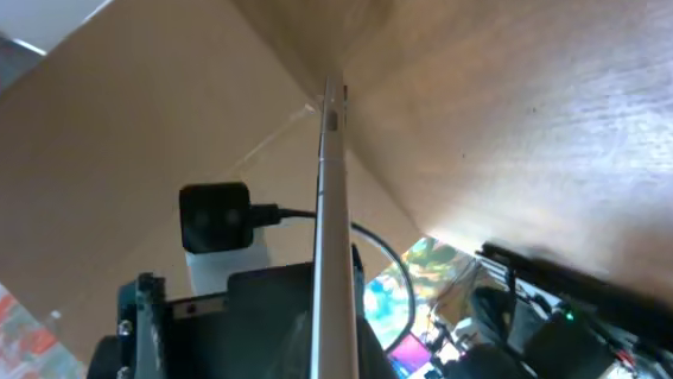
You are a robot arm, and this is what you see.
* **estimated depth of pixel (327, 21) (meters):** 0.44
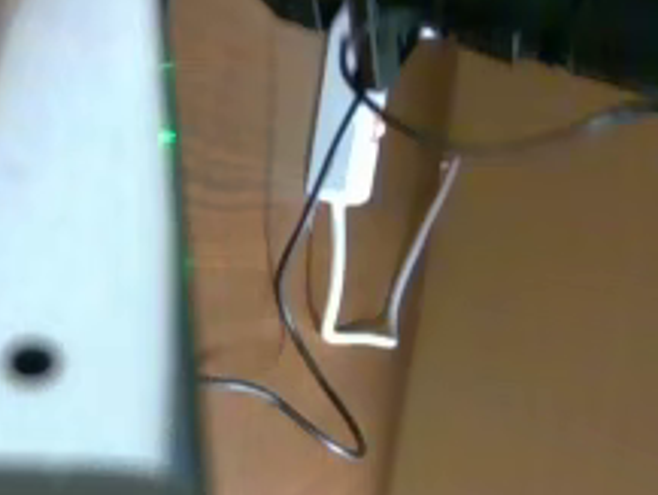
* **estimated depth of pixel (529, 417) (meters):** 0.96
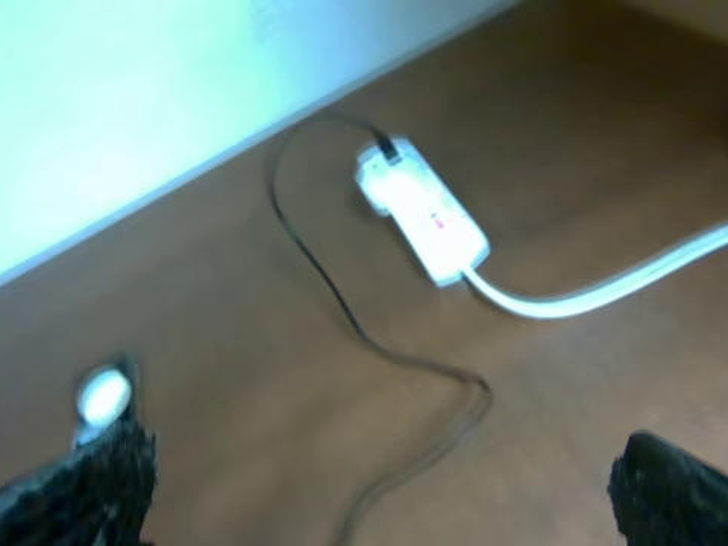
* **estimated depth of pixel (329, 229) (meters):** 0.59
